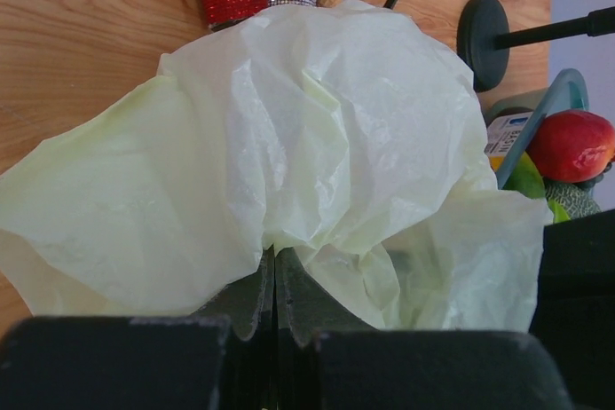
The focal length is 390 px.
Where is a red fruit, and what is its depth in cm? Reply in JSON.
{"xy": [573, 148], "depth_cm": 37.1}
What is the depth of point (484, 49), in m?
0.443
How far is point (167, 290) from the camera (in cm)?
11.9
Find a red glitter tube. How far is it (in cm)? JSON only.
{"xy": [233, 2], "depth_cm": 22.1}
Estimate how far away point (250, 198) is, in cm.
11.0
